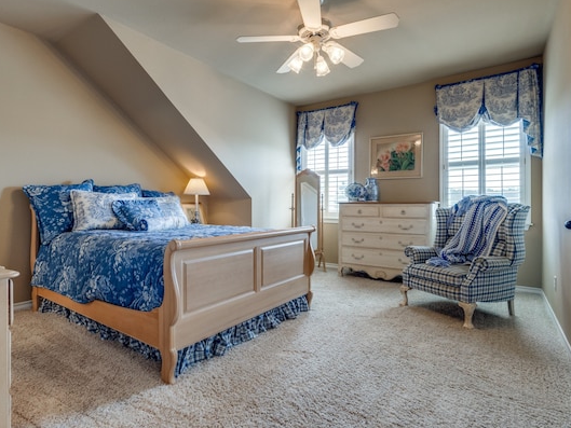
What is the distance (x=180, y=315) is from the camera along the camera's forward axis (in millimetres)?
1928

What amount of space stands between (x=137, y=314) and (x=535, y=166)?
4.17 meters

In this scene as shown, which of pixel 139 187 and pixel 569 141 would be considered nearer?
pixel 569 141

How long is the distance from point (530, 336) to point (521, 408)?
3.58 ft

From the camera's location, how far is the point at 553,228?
121 inches

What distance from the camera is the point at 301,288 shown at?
10.2 feet

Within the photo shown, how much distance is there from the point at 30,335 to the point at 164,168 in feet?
7.86

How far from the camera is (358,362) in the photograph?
2152 millimetres

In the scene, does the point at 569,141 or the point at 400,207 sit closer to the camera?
the point at 569,141

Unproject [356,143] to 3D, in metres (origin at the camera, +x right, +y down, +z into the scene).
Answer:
(1.03, -1.03, 4.96)

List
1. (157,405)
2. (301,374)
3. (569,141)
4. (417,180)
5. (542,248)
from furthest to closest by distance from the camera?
(417,180) > (542,248) > (569,141) > (301,374) > (157,405)

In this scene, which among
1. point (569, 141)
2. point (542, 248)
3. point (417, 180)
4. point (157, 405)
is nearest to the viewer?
point (157, 405)

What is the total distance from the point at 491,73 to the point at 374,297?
2.88 meters

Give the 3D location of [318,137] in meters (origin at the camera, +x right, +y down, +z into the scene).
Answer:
(0.50, -1.18, 5.17)

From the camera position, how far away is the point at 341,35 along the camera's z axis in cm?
249

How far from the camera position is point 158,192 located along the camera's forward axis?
395cm

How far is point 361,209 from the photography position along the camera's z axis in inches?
174

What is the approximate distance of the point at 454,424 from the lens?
1581 mm

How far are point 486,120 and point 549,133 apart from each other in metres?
0.83

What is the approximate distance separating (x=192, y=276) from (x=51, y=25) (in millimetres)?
2732

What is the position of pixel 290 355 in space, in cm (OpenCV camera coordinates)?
(3, 93, 223)

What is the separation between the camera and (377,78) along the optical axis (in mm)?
4222
